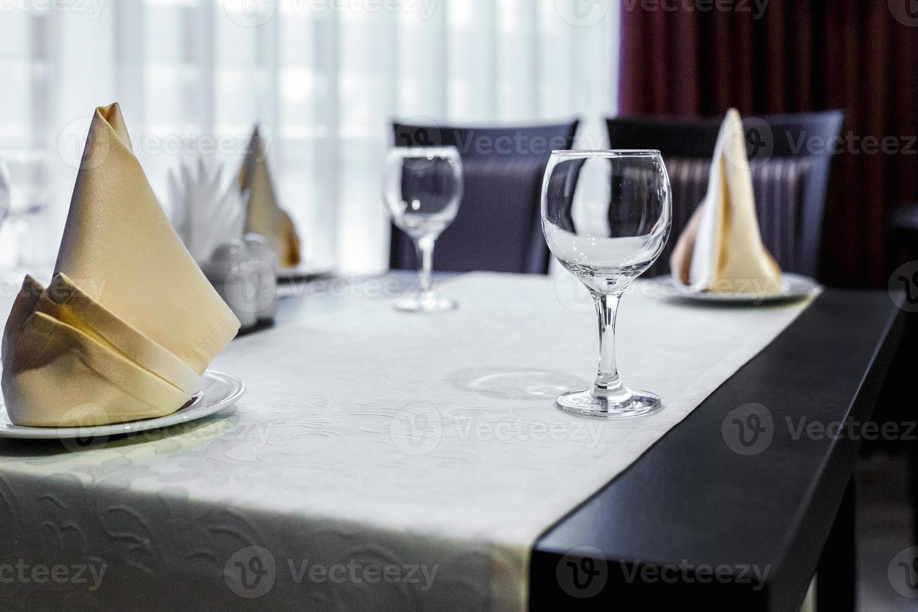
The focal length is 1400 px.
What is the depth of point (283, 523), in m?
0.976
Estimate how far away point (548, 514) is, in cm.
96.7
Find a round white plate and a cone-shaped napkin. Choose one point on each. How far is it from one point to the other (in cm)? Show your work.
Round white plate: pixel (787, 291), depth ≈ 163.9 cm
Cone-shaped napkin: pixel (727, 228), depth ≈ 160.6 cm
Offset in the image plane ≈ 10.6 cm
Depth offset = 163.9 − 160.6 = 3.3 cm
Distance = √(offset in the image plane² + depth offset²) = √(10.6² + 3.3²) = 11.1 cm
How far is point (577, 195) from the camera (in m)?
1.139
